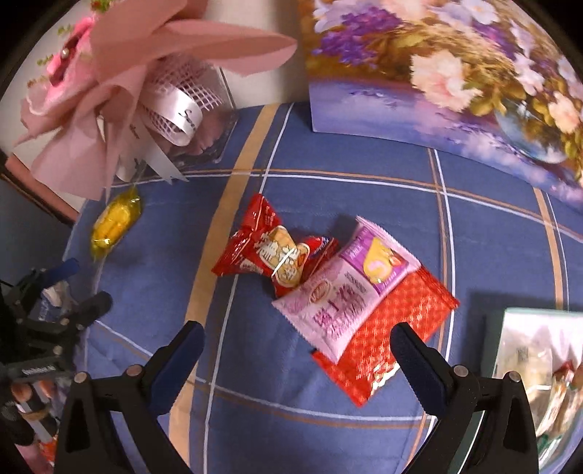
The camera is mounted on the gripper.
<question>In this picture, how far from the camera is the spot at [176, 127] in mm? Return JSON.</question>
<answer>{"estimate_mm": 137}</answer>
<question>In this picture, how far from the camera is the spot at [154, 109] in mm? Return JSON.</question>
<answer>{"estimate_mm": 126}</answer>
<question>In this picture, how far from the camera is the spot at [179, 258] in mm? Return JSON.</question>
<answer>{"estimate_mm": 218}</answer>
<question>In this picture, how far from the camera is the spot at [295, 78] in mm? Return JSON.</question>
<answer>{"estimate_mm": 249}</answer>
